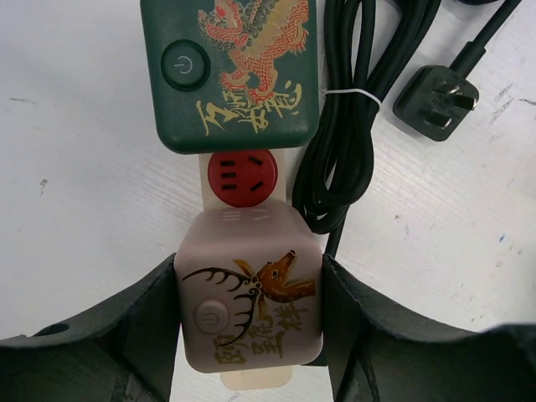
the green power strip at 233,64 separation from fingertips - 8.3 cm
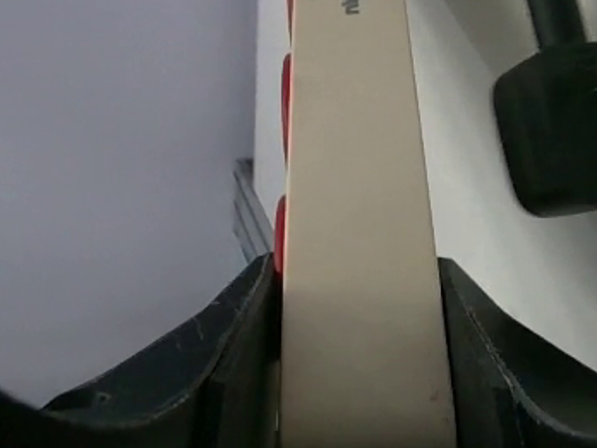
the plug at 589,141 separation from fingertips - 5.7 cm
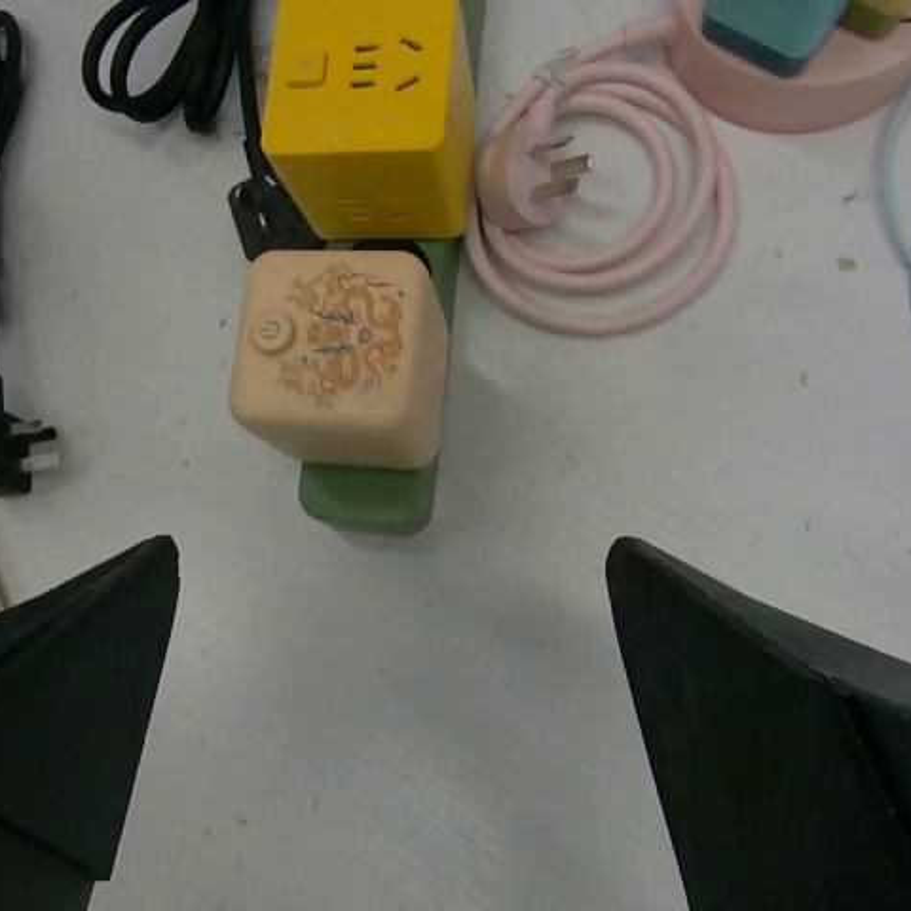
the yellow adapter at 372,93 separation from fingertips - 15.5 cm
